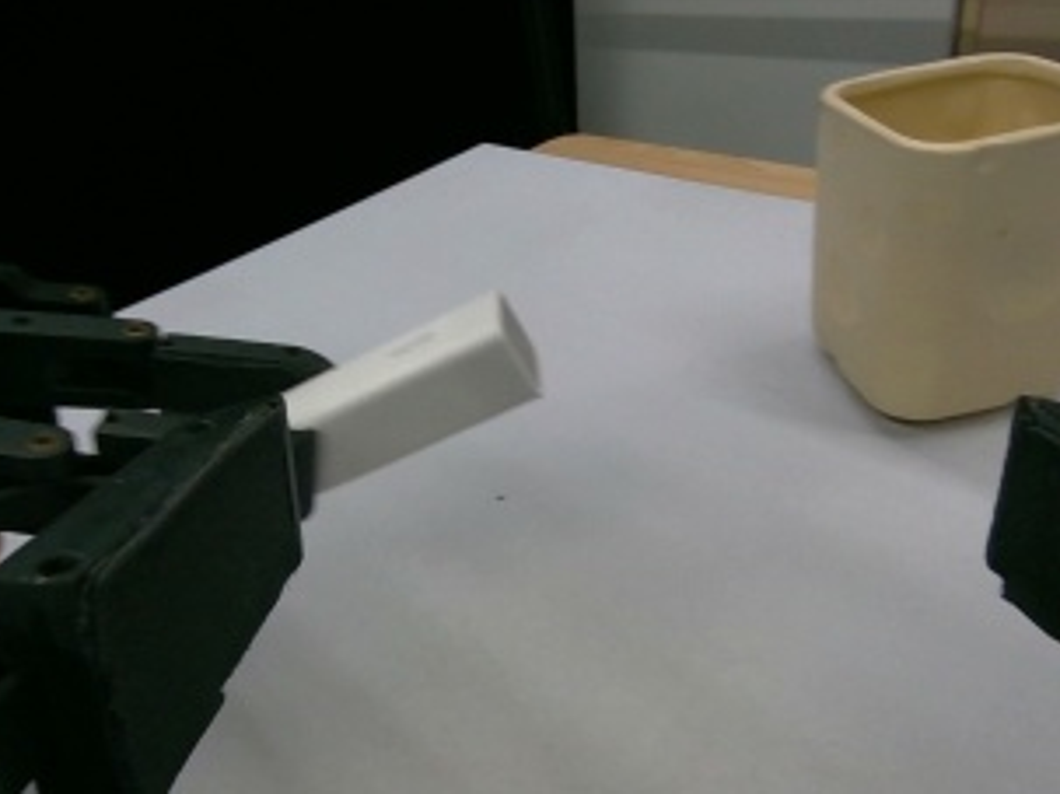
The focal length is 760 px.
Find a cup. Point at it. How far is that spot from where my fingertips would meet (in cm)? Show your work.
Where the fingertips would meet: pixel (631, 432), depth: about 11.2 cm
Cup: pixel (984, 145), depth: about 21.3 cm
Forward = object depth - fingertip depth = 21.3 - 11.2 = 10.1 cm
Right of the fingertips: about 10.8 cm
Down from the fingertips: about -7.4 cm
Distance = sqrt(forward^2 + right^2 + down^2) = sqrt(10.1^2 + 10.8^2 + (-7.4)^2) = 16.5 cm
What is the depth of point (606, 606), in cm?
23.6
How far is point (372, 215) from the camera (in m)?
0.55
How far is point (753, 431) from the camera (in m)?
0.29
